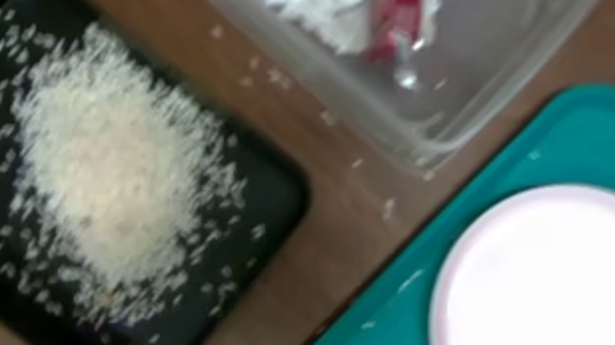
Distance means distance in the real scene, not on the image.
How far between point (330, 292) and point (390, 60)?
0.167 metres

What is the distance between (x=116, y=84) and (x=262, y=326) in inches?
7.57

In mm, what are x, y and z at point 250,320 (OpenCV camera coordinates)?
(-37, 99, 445)

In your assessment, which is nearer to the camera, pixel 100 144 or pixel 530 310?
pixel 530 310

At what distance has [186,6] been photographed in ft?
1.544

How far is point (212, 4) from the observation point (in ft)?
1.541

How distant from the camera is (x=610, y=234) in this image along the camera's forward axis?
0.431 metres

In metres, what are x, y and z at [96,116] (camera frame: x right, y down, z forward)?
(-0.140, -0.038, 0.461)

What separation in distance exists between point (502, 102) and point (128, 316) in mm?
293

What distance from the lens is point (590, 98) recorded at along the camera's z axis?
439 millimetres

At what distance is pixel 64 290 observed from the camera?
17.77 inches

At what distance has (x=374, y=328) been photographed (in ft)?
1.438

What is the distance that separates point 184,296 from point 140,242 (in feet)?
0.152

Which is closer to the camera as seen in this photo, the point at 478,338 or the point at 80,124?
the point at 478,338

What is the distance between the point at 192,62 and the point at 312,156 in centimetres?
10.6

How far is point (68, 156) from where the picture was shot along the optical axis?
0.459 meters

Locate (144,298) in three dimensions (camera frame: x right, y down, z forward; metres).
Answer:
(-0.106, 0.083, 0.448)

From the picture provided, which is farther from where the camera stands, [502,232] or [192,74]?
[192,74]

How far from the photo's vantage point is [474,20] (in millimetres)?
455

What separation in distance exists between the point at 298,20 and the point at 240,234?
0.154m

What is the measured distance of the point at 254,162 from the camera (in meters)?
0.453
